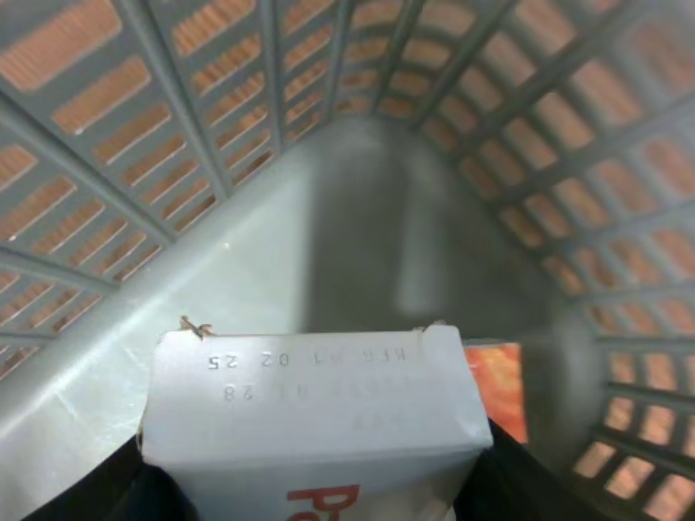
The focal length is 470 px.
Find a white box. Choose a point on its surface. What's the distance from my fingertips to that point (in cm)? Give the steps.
Where the fingertips would meet: at (327, 427), depth ≈ 9.5 cm
White box: at (312, 427), depth ≈ 6.7 cm
Ahead = object depth - fingertip depth = 6.7 - 9.5 = -2.8 cm
Right of the fingertips ≈ -0.2 cm
Down from the fingertips ≈ -1.0 cm
Distance = sqrt(ahead^2 + right^2 + down^2) = sqrt((-2.8)^2 + (-0.2)^2 + (-1.0)^2) = 3.0 cm
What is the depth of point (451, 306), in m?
0.265
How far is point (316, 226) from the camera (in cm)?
25.9
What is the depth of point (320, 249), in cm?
25.8
